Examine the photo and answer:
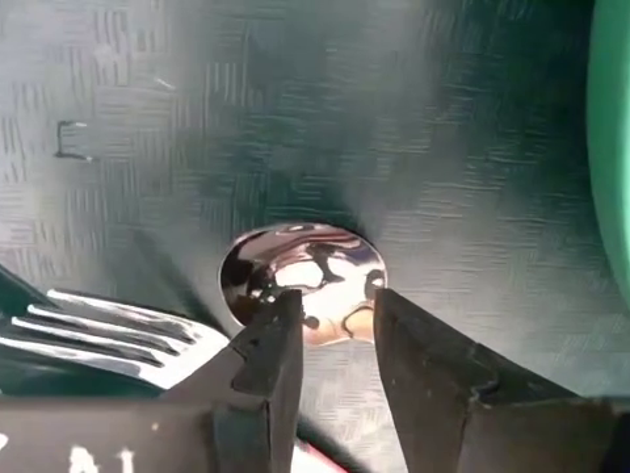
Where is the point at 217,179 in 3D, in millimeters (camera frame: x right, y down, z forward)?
(-25, -15, 109)

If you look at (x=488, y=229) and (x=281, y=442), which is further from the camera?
(x=488, y=229)

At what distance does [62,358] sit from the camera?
0.388ft

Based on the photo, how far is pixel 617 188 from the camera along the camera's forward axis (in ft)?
0.276

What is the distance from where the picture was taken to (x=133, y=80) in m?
0.096

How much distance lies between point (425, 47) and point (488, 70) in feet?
0.058

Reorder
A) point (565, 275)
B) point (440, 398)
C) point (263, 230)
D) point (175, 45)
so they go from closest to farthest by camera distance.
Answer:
point (440, 398), point (175, 45), point (263, 230), point (565, 275)

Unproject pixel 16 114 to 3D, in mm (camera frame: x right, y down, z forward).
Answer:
(-69, -28, 95)

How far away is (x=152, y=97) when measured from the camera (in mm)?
98

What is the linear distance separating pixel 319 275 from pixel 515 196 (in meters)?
0.060

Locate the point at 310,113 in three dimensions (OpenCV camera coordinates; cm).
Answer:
(-0.1, -3.0, 10.5)

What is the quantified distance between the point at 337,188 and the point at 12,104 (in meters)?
0.080

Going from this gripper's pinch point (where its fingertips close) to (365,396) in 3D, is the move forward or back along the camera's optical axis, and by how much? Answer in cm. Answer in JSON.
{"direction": "forward", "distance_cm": 3.8}

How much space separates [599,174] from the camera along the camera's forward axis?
0.090m

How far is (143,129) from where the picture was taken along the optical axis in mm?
101

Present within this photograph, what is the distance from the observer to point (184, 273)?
11.8 centimetres

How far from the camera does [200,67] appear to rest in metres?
0.097

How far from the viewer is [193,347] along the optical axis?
12.3 centimetres

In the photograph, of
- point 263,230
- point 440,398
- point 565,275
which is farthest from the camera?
point 565,275

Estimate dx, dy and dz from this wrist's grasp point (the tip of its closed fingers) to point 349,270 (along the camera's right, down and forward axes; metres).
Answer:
(0.004, -0.011, 0.012)

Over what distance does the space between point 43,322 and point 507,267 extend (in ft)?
0.448

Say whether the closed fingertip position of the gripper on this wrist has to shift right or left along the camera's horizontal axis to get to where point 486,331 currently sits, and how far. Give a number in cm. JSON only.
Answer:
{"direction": "right", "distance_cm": 5.1}

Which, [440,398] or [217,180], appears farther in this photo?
[217,180]

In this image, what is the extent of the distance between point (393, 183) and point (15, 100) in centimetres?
9.3

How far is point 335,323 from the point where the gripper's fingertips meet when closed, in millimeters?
19

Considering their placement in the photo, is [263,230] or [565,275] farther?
[565,275]

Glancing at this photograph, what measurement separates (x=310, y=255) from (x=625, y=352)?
0.126 m
